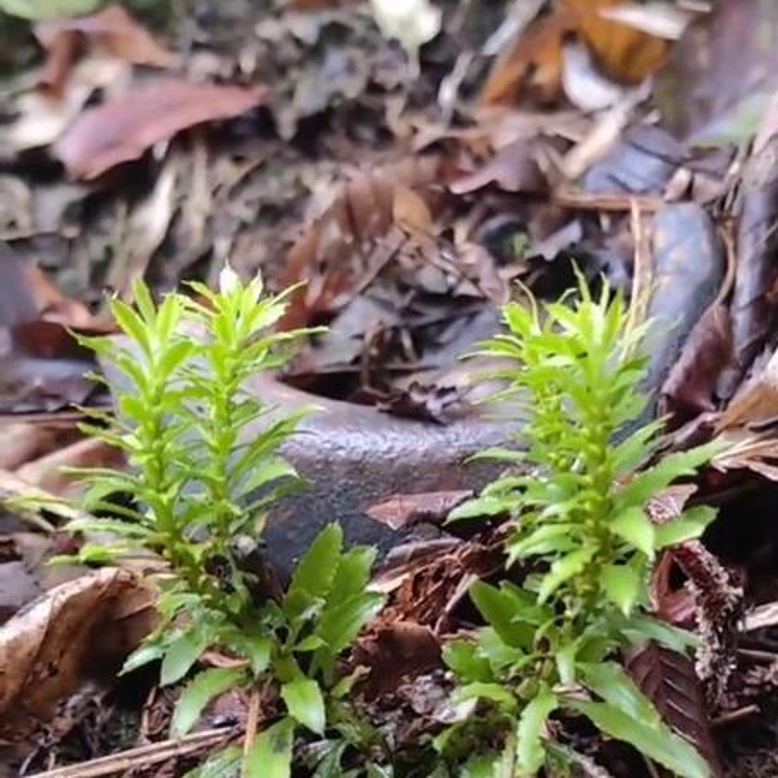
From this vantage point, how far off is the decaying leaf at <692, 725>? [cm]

34.2 cm

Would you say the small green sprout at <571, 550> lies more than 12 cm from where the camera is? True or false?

True

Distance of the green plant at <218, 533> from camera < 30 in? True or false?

True

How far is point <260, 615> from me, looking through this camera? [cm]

31.5 cm

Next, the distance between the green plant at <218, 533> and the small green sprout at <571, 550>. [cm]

5.6 cm

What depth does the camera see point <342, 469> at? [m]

0.392 m

